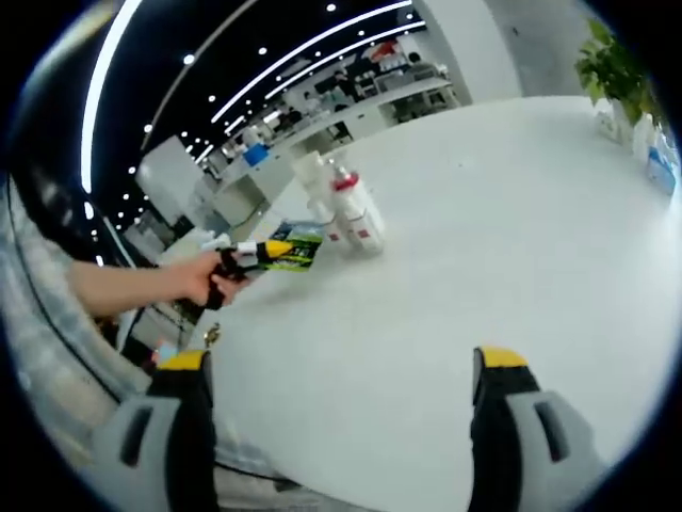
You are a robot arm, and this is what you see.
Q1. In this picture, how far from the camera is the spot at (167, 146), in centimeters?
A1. 309.5

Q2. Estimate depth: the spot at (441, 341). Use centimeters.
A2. 21.5

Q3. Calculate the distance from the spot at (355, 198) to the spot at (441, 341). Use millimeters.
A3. 223

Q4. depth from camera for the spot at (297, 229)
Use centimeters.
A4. 42.7

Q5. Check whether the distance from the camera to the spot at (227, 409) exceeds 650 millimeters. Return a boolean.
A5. False

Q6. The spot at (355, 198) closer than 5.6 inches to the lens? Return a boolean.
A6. False

